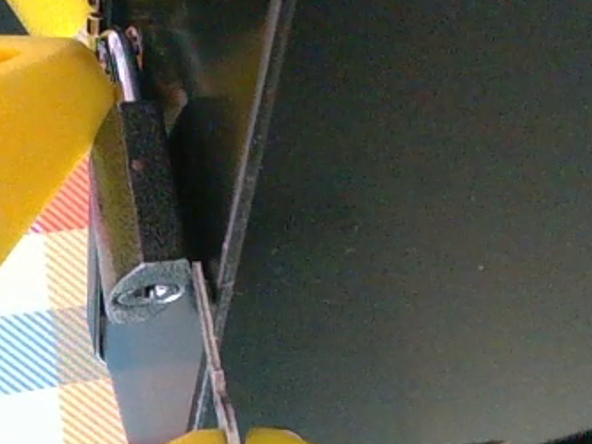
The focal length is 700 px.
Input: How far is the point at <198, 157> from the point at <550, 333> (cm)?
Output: 9.2
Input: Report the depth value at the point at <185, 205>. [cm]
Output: 11.3
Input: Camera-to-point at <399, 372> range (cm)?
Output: 14.1
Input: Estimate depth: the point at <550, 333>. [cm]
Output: 15.6
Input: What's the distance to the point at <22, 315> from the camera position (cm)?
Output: 75.7
